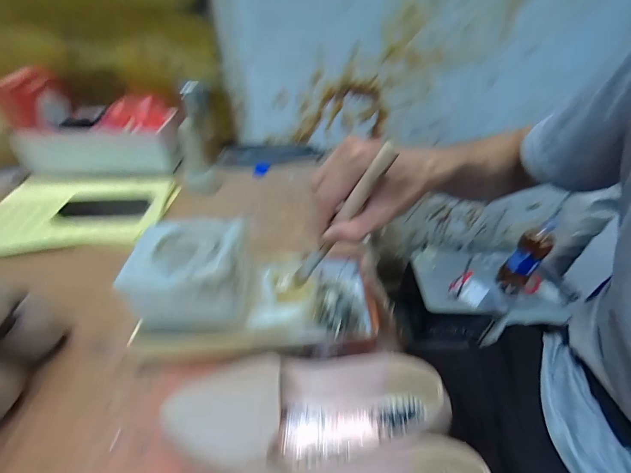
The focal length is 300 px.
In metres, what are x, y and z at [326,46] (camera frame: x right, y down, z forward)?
(0.025, -0.419, 0.670)

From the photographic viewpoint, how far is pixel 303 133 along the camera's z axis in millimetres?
757

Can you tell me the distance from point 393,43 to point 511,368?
68.0 cm

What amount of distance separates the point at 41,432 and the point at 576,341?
1.947ft

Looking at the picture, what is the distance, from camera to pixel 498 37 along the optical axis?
2.335 feet

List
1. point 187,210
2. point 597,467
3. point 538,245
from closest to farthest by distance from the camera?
1. point 597,467
2. point 187,210
3. point 538,245

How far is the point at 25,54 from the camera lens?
61.6 centimetres

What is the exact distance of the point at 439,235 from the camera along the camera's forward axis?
1.09m

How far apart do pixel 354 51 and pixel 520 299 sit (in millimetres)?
906

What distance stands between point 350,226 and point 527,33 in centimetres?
80.7

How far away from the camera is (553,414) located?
343mm

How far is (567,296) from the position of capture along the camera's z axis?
947mm

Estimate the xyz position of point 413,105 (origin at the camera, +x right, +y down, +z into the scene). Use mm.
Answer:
(246, -329, 763)

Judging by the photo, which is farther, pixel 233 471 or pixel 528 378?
pixel 528 378

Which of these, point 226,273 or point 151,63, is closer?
point 226,273

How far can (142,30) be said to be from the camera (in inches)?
27.83

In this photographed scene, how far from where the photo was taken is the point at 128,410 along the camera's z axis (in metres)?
0.31

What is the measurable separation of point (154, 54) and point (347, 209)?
79.3 centimetres

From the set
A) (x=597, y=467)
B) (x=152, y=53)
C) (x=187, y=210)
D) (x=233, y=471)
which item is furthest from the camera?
(x=152, y=53)

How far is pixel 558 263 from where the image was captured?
1.08m

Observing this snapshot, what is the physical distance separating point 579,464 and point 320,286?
32.4 centimetres

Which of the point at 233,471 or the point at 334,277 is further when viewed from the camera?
the point at 334,277

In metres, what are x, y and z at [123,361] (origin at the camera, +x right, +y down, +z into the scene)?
(-0.213, 0.138, 0.336)
